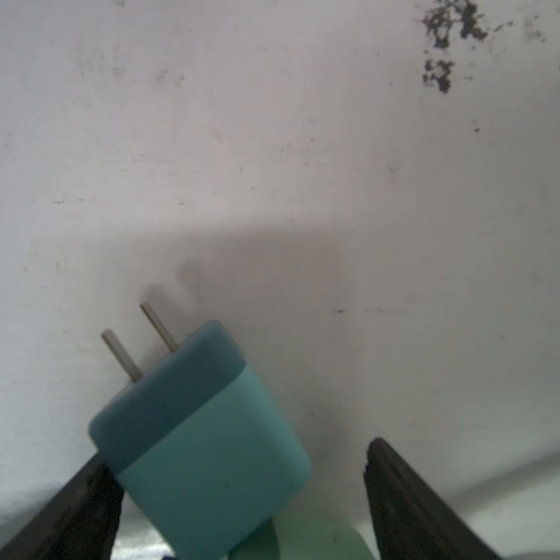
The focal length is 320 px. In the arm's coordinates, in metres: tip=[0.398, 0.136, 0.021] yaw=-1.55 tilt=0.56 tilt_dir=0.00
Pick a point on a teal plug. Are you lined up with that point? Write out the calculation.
Teal plug: at (200, 448)
Going straight down, the gripper lands at: (244, 454)
Error right in the image ≈ -0.011 m
Error up in the image ≈ 0.010 m
Image right, in the arm's axes = (cos(yaw), sin(yaw)) = (cos(-1.55), sin(-1.55)) = (0.021, -1.000)
Image up, in the arm's axes = (-sin(yaw), cos(yaw)) = (1.000, 0.021)
Move = error right * image right + error up * image up = -0.011 * (0.021, -1.000) + 0.010 * (1.000, 0.021) = (0.010, 0.011) m
Target = tip + move = (0.398, 0.136) + (0.010, 0.011) = (0.408, 0.147) m
Length of the move = sqrt(0.010^2 + 0.011^2) = 0.015 m
Lined up (within 0.02 m)? 0.015 < 0.02, so yes
